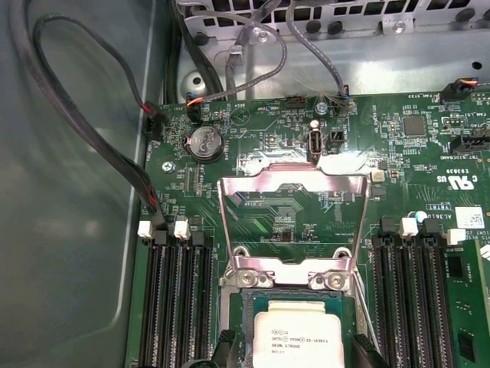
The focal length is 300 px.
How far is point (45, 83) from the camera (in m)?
0.10
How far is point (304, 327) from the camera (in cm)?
15.0
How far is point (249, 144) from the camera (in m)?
0.19
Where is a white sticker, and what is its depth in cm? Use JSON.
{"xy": [468, 216], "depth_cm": 15.9}
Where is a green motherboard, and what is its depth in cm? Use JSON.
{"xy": [396, 136], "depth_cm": 17.5}
